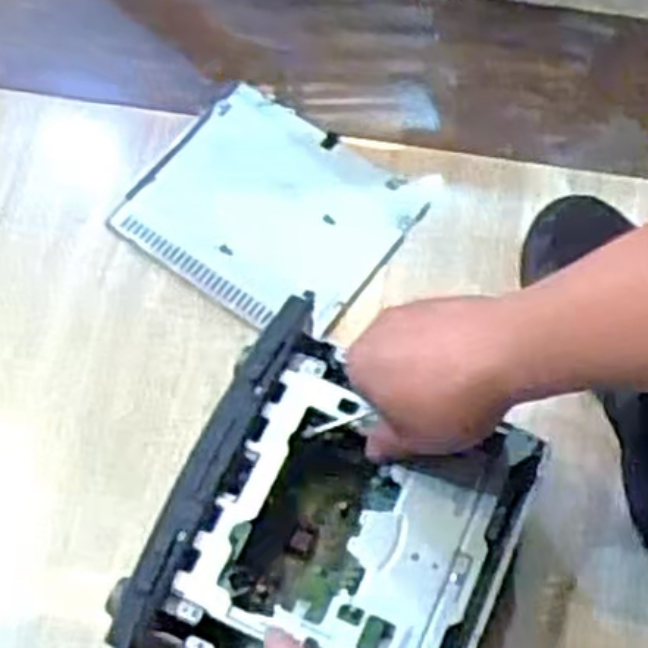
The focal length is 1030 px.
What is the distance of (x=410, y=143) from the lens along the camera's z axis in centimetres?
76.7

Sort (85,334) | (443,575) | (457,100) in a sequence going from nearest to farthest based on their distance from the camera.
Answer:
(443,575) → (85,334) → (457,100)

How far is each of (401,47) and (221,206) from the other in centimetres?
19.6

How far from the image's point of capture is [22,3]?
81.5 cm

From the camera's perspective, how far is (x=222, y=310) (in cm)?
70.6

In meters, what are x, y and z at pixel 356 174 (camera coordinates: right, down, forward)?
(0.024, -0.110, 0.752)

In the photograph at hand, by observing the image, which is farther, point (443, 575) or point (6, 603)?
point (6, 603)

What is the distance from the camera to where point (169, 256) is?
0.726m

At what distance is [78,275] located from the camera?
0.720 metres

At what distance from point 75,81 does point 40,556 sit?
13.87 inches

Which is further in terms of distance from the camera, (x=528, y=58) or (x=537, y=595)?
(x=528, y=58)

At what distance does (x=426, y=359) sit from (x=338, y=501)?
0.201 meters

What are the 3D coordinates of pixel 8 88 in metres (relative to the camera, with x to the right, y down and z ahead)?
(-0.239, -0.178, 0.782)

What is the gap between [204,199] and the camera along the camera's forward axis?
0.741 m

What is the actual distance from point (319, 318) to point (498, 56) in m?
0.262

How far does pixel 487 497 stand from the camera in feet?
1.815

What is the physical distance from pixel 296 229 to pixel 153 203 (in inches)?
4.09

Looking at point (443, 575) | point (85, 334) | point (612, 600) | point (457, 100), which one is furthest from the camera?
point (457, 100)

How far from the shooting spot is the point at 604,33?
80.4cm

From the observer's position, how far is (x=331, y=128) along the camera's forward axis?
30.29 inches

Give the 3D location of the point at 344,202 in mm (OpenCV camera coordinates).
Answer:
(15, -89, 744)

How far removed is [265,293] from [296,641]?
0.266 m

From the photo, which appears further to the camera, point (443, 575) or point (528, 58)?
point (528, 58)
